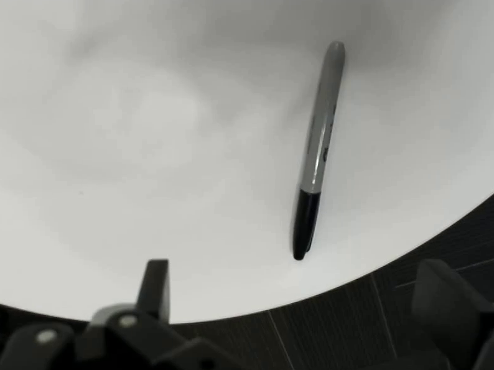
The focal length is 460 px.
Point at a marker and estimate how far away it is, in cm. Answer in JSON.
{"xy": [319, 153], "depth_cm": 27.5}
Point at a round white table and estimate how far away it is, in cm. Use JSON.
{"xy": [21, 186], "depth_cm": 29.6}
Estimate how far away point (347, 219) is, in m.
0.30
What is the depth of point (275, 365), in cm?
130.3
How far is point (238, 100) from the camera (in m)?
0.27
